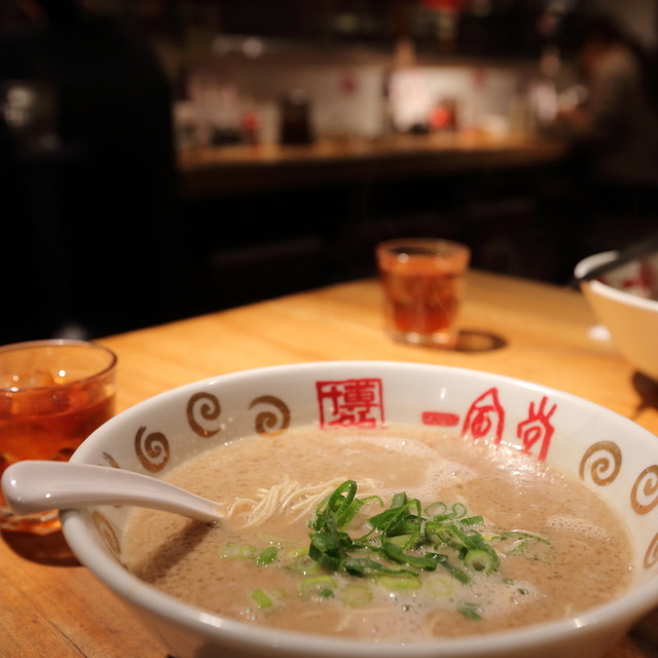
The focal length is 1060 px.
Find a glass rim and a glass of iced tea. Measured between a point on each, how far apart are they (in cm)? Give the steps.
Glass rim: pixel (423, 245), depth: about 89.6 cm
Glass of iced tea: pixel (423, 288), depth: about 83.9 cm
Offset in the image plane: about 3.9 cm
Depth offset = 89.6 - 83.9 = 5.7 cm
Straight-line distance = sqrt(offset in the image plane^2 + depth offset^2) = sqrt(3.9^2 + 5.7^2) = 6.9 cm
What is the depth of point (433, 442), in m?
0.622
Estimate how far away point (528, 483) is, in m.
0.583
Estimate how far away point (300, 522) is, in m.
0.544
